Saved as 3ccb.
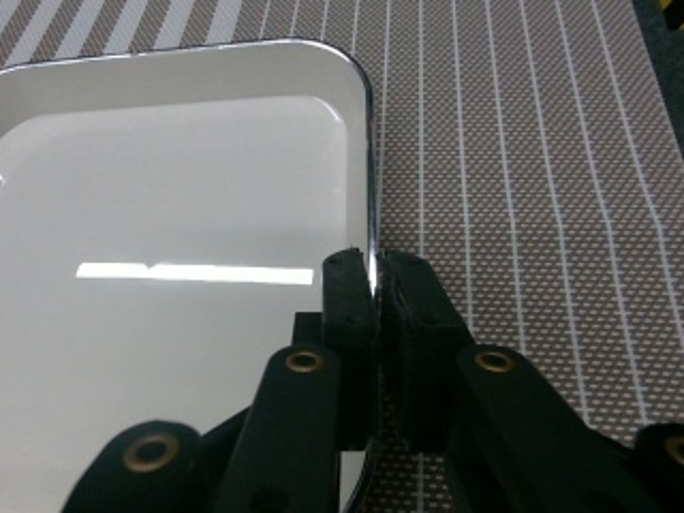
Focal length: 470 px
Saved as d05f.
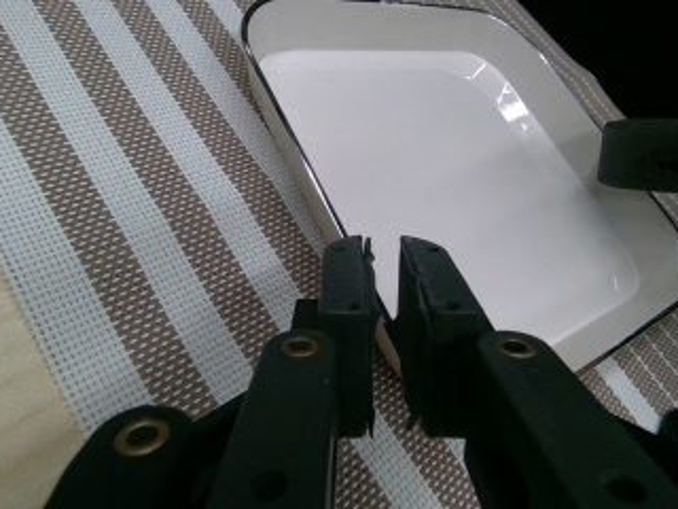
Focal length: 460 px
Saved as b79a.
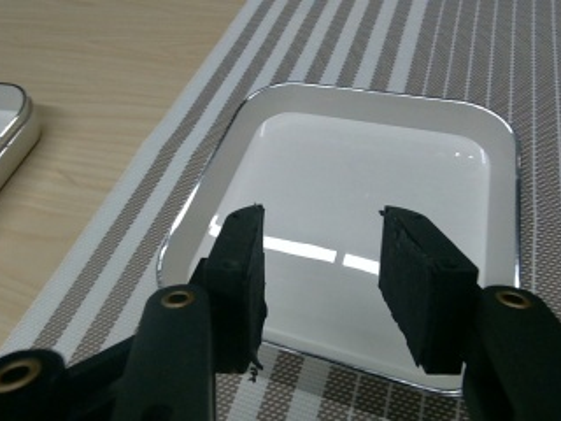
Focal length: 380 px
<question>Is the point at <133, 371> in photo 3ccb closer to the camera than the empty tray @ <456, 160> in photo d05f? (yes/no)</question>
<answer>yes</answer>
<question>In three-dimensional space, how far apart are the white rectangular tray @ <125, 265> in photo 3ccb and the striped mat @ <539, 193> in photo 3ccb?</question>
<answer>125 mm</answer>
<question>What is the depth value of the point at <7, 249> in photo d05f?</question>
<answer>104 mm</answer>
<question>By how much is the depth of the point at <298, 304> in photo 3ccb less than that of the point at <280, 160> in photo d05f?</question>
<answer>31 mm</answer>
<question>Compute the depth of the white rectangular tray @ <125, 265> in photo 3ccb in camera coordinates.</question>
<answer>133 mm</answer>
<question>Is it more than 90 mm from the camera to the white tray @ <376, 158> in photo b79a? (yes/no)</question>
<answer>yes</answer>
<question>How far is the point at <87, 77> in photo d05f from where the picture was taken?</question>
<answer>135 mm</answer>
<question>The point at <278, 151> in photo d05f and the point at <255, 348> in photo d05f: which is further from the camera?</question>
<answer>the point at <278, 151> in photo d05f</answer>
